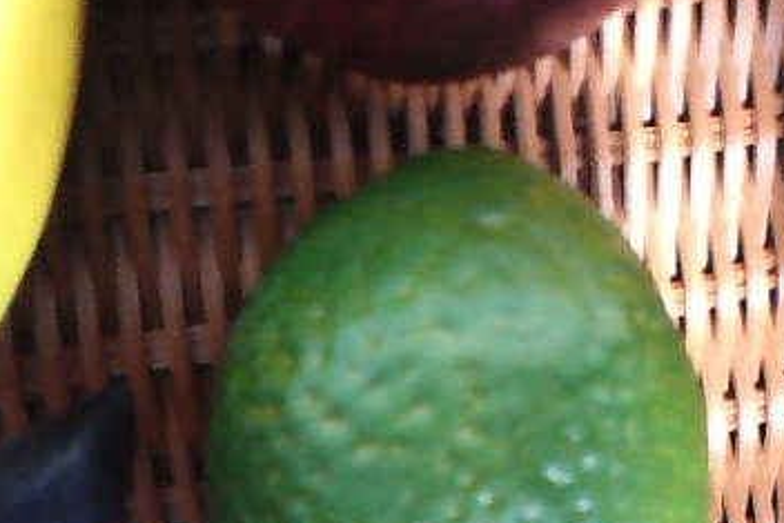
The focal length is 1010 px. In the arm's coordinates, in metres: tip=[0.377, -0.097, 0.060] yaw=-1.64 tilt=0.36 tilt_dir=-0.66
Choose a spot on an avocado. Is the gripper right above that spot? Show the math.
Avocado: at (462, 443)
Where the gripper would land: (519, 407)
Offset right in the picture ~ -0.010 m
Offset up in the picture ~ 0.003 m
Picture right, in the arm's axes = (cos(yaw), sin(yaw)) = (cos(-1.64), sin(-1.64)) = (-0.069, -0.998)
Picture up, in the arm's axes = (-sin(yaw), cos(yaw)) = (0.998, -0.069)
Move = offset right * picture right + offset up * picture up = -0.010 * (-0.069, -0.998) + 0.003 * (0.998, -0.069) = (0.004, 0.010) m
Target = tip + move = (0.377, -0.097) + (0.004, 0.010) = (0.381, -0.087) m
Distance to move = sqrt(0.004**2 + 0.010**2) = 0.011 m
Lined up (within 0.02 m)? 0.011 < 0.02, so yes
